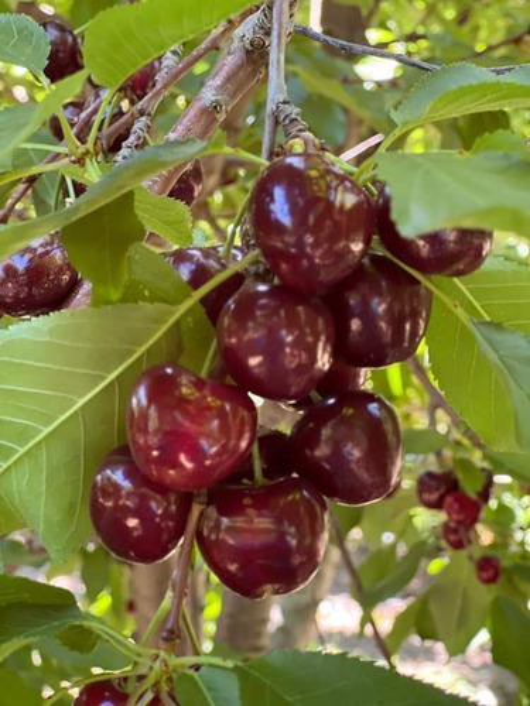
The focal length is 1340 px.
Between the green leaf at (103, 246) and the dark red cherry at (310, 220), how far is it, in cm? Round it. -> 5 cm
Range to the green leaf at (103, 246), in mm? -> 312 mm
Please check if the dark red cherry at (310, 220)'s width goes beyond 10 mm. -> yep
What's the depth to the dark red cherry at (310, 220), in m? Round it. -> 0.29 m
